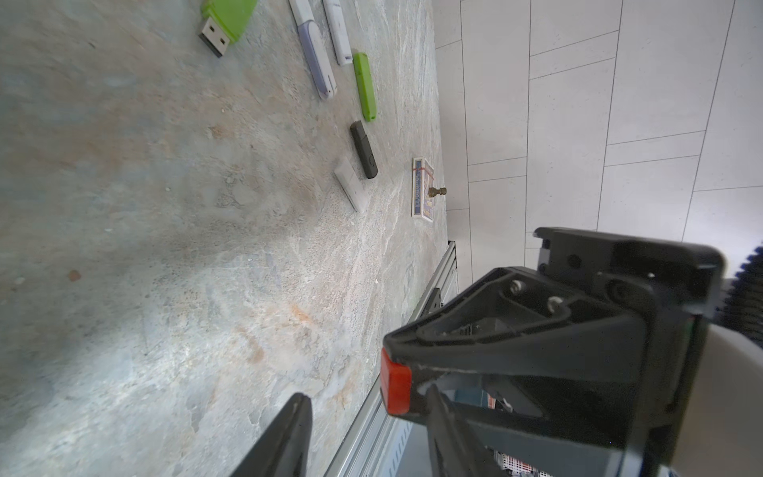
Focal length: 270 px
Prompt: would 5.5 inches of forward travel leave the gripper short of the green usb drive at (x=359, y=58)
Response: Yes

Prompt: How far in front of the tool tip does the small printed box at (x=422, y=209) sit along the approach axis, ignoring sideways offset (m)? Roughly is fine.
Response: 0.31 meters

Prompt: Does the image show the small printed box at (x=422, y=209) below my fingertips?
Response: No

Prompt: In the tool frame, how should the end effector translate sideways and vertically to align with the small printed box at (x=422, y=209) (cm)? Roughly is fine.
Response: Right: 8 centimeters, down: 4 centimeters

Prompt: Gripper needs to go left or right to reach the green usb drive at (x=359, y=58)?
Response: Left

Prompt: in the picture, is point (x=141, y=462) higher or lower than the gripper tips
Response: Lower

